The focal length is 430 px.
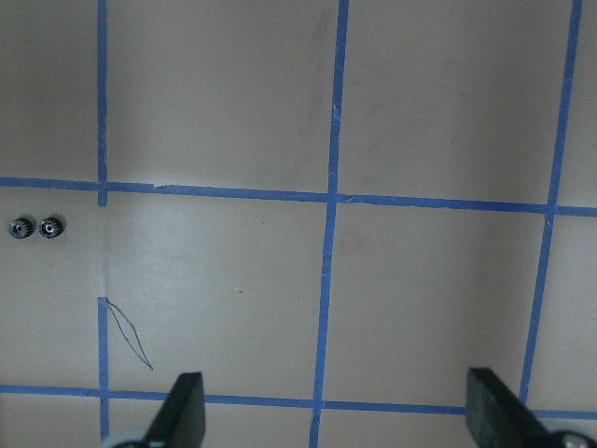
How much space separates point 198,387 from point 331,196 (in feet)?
1.13

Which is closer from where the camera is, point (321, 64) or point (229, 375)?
point (321, 64)

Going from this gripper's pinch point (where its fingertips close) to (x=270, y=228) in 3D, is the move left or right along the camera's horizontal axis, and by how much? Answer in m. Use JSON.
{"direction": "left", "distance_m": 0.045}

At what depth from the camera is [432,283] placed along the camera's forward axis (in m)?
0.48

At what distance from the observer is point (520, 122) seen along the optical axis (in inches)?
17.91

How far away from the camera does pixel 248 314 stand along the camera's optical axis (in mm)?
487

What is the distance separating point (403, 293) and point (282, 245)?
146mm

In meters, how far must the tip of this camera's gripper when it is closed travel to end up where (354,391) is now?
0.37

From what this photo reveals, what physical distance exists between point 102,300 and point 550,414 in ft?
1.76

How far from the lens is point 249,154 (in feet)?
1.50

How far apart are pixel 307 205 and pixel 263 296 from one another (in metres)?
0.11

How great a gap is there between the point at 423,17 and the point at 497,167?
17.3 centimetres

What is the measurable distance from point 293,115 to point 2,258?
13.97 inches

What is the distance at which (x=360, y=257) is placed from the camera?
47.7 centimetres

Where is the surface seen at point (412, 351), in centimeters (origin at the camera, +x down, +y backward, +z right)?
(14.5, -49.5, 12.8)

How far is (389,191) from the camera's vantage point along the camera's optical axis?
1.528 ft

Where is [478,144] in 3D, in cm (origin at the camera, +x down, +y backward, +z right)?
(-8.4, -45.8, 18.7)

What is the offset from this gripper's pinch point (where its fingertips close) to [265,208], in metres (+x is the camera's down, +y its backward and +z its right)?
(-0.074, -0.308, -0.050)

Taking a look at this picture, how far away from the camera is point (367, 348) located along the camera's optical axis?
0.49 meters

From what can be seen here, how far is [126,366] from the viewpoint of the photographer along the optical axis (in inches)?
19.52

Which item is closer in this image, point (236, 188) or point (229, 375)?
point (236, 188)

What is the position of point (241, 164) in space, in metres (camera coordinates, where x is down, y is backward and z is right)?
(-0.063, -0.460, -0.063)

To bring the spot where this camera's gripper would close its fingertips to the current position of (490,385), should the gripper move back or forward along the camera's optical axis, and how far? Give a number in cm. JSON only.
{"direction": "back", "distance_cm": 3.0}

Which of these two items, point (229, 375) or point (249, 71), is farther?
point (229, 375)

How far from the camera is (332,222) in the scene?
1.545 ft
